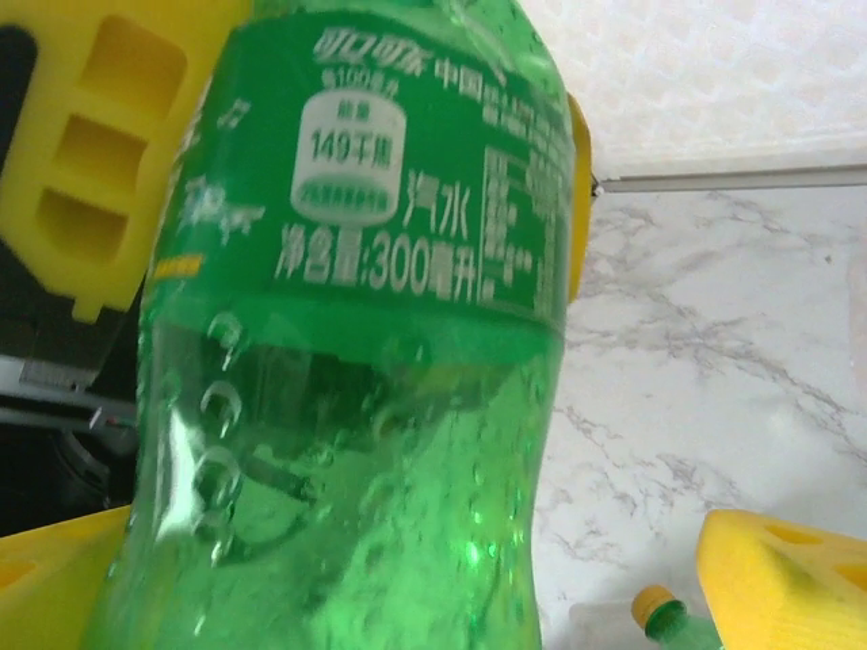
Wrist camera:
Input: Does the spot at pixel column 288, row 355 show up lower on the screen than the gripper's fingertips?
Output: No.
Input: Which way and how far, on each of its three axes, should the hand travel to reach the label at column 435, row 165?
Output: Using the gripper's own axes, the move from the fingertips to the label at column 435, row 165 is 0.0 cm left, 6.3 cm up and 0.8 cm back.
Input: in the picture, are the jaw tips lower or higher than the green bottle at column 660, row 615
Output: In the picture, the jaw tips appear higher than the green bottle at column 660, row 615.
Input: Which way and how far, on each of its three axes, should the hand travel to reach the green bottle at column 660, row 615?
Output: Using the gripper's own axes, the move from the fingertips to the green bottle at column 660, row 615 is 14.3 cm right, 23.6 cm down and 16.3 cm forward.
